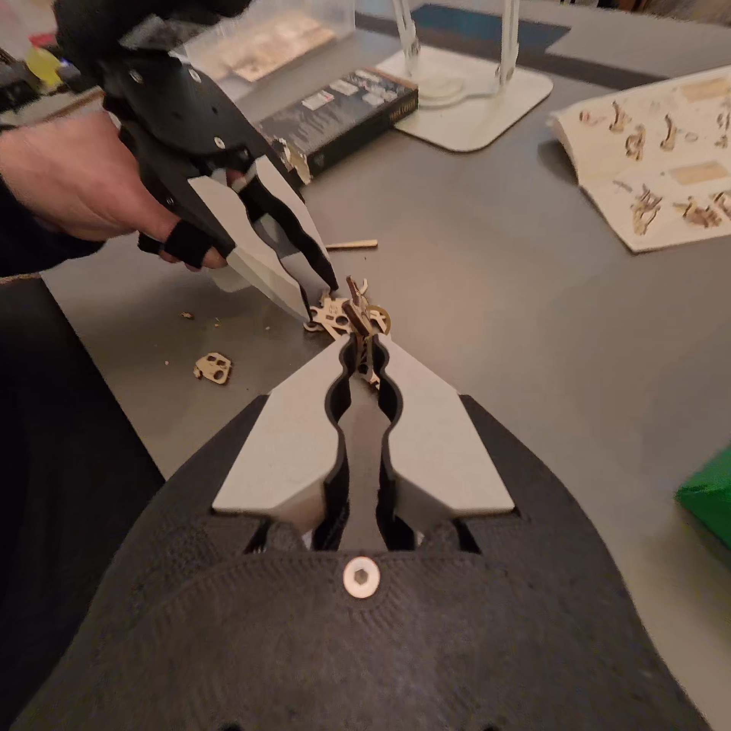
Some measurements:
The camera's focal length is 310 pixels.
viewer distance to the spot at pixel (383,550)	17.3 centimetres
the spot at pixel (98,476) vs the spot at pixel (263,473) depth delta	14.6 centimetres
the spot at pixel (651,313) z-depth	21.6 centimetres
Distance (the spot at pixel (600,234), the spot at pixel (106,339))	42.8 centimetres
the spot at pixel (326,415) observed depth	8.6 centimetres
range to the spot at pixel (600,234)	25.3 centimetres
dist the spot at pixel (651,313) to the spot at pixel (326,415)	25.4 centimetres
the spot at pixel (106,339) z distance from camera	26.8 centimetres
